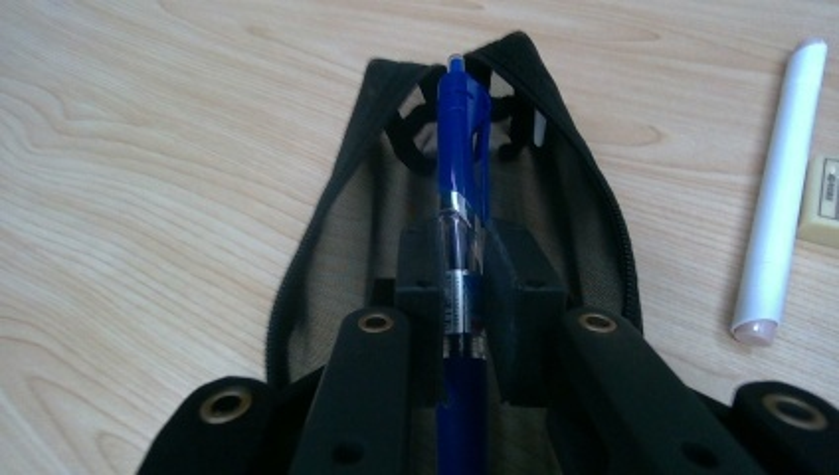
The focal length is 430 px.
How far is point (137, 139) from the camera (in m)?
0.252
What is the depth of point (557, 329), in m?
0.075
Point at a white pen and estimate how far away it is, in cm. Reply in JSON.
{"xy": [760, 297], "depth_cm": 14.6}
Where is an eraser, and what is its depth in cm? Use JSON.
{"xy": [820, 200], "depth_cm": 15.7}
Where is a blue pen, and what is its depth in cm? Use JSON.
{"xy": [464, 95], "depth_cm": 13.9}
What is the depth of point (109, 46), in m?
0.300
